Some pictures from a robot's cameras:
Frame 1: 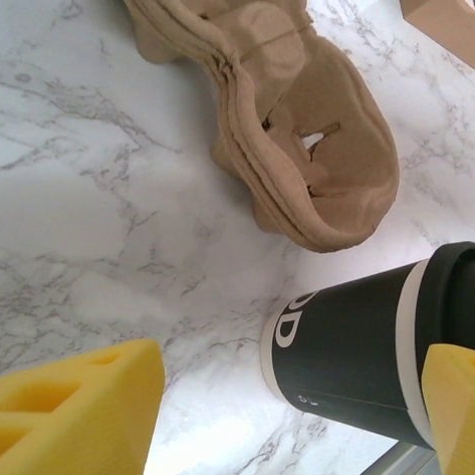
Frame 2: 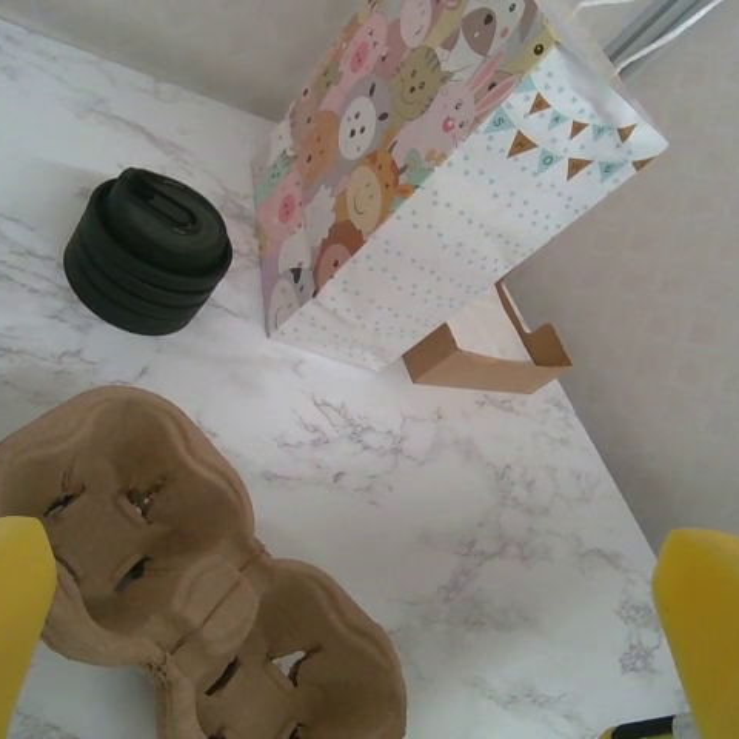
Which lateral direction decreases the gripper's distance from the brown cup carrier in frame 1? right
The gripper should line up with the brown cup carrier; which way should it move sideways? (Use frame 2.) left
